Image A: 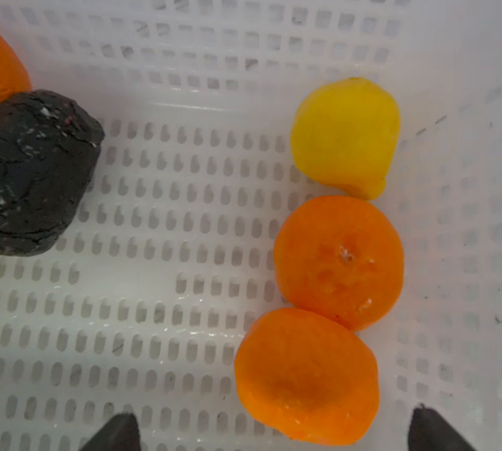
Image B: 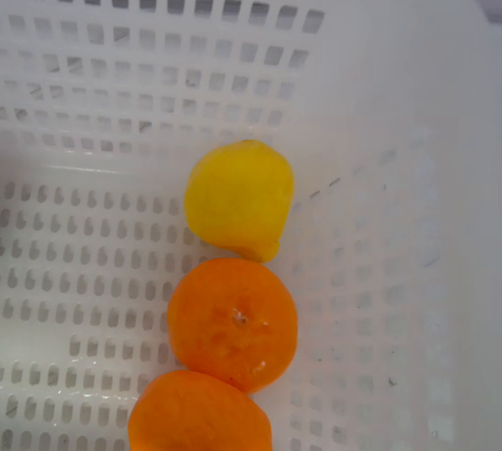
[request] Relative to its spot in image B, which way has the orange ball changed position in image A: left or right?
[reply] right
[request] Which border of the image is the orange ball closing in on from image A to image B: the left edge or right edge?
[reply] left edge
